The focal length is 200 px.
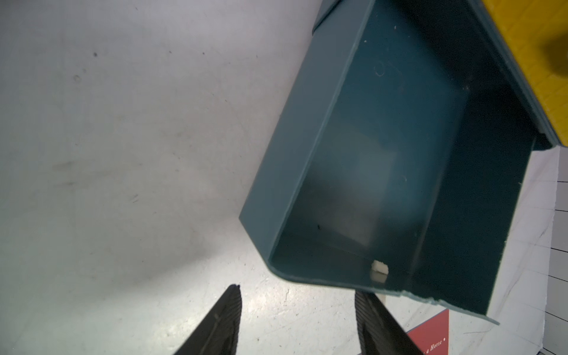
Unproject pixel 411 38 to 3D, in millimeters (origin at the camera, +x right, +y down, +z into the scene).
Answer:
(85, -94, 144)

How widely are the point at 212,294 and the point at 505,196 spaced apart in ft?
0.724

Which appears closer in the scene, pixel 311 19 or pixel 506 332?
pixel 311 19

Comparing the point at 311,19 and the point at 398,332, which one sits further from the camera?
the point at 311,19

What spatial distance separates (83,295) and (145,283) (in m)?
0.023

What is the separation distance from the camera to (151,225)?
3.90 inches

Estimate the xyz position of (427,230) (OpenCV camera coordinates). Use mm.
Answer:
(126, 46, 186)

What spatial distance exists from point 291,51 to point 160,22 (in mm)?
70

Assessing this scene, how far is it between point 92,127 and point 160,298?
0.083 metres

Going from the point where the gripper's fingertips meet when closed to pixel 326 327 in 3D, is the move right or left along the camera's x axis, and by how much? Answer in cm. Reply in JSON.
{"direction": "right", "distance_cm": 2.6}

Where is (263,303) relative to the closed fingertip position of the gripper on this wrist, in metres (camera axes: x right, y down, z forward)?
(-0.019, 0.026, 0.034)

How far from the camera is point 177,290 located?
0.106 metres

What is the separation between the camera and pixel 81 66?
8.4cm

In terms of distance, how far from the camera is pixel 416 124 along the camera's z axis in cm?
16.3

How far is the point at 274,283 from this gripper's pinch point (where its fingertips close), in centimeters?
4.1

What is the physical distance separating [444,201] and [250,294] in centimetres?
18.3

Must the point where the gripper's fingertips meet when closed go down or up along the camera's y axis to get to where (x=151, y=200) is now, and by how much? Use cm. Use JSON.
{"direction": "up", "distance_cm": 4.0}

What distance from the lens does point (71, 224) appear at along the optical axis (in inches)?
3.39

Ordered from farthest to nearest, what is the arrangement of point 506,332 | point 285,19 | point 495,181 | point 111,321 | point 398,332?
point 506,332, point 495,181, point 285,19, point 111,321, point 398,332

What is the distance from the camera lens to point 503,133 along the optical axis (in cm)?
16.4

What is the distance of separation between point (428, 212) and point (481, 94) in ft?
0.354

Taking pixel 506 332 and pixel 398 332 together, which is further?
pixel 506 332

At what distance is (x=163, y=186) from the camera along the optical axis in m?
0.100

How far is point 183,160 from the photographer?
0.339 ft

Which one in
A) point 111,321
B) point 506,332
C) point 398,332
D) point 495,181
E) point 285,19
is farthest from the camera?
point 506,332

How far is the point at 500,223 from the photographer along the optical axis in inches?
5.92

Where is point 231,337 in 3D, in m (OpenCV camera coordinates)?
(-0.026, 0.062, 0.082)
